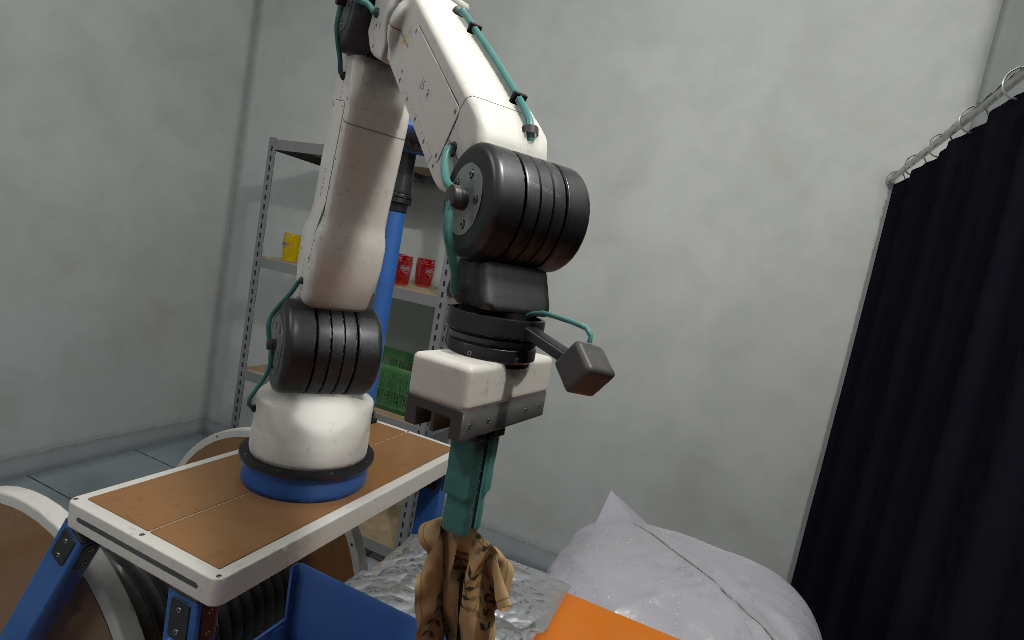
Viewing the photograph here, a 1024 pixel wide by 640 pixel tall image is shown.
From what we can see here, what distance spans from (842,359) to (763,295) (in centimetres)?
31.5

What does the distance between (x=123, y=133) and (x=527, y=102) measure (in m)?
1.68

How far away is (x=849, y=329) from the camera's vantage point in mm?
1745

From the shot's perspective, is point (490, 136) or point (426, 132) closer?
point (490, 136)

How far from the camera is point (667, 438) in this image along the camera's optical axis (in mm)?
1971

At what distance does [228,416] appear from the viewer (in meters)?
2.82

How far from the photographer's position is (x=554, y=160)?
2109 millimetres

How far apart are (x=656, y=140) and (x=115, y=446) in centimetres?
269.0

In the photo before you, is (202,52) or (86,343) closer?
(86,343)

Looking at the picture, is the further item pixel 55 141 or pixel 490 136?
pixel 55 141

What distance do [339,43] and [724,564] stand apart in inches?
43.14

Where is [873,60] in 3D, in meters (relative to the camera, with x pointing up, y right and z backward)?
(0.818, 1.139, -1.702)

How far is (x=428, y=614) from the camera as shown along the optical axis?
0.41m

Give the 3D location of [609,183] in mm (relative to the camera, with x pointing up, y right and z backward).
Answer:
(513, 366, -2029)

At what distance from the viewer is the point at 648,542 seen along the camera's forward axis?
107.4 centimetres

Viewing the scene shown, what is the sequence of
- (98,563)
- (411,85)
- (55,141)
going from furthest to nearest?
(55,141), (98,563), (411,85)

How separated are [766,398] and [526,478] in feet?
3.13

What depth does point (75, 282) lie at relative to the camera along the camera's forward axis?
2.19m

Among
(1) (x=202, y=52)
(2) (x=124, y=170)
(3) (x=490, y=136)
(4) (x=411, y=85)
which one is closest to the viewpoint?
(3) (x=490, y=136)

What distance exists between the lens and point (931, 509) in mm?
867

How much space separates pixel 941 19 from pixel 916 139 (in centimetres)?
35.8

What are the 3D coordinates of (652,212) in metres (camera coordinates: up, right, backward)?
(0.392, 0.513, -1.972)

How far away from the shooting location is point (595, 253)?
2.06 m
